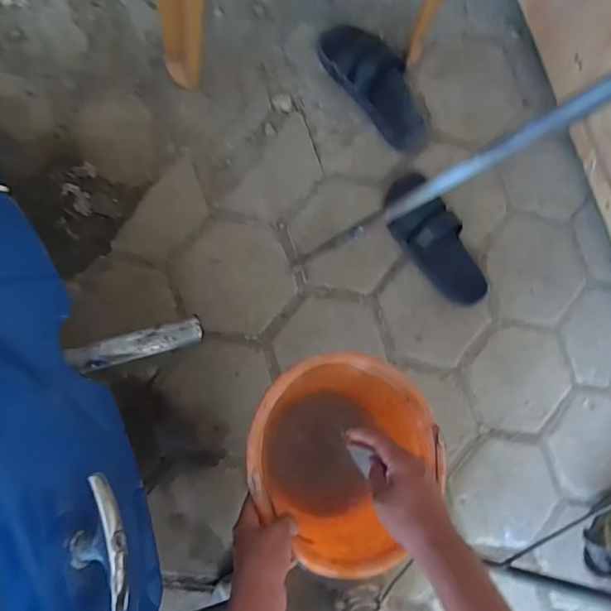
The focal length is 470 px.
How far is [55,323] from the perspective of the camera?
0.495 meters

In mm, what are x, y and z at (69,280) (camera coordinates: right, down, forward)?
(-380, -41, 756)

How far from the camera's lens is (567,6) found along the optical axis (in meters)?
0.788

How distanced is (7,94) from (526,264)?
921mm

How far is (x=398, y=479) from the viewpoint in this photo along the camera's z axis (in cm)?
46.0

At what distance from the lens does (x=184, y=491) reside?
77.1 cm

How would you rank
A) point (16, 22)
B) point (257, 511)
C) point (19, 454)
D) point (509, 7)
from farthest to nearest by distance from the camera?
point (509, 7) → point (16, 22) → point (257, 511) → point (19, 454)

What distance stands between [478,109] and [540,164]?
0.152 metres

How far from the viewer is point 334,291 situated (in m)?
0.814

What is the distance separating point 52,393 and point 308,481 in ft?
1.150

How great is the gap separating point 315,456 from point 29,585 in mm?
363

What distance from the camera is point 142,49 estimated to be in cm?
80.2

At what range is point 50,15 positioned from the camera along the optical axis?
0.789 metres

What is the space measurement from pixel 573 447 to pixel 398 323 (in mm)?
402

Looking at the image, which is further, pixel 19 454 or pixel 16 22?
pixel 16 22

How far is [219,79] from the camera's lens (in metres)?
0.817

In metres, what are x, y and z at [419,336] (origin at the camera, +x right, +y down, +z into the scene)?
(0.205, 0.056, 0.842)

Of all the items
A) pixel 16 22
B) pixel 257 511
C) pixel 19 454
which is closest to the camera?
pixel 19 454

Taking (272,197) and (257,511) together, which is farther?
(272,197)

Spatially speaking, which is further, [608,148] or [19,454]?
[608,148]

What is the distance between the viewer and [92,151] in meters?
0.776

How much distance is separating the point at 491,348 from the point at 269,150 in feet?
1.735

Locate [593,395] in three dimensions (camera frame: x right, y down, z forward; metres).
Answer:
(0.539, 0.168, 0.876)
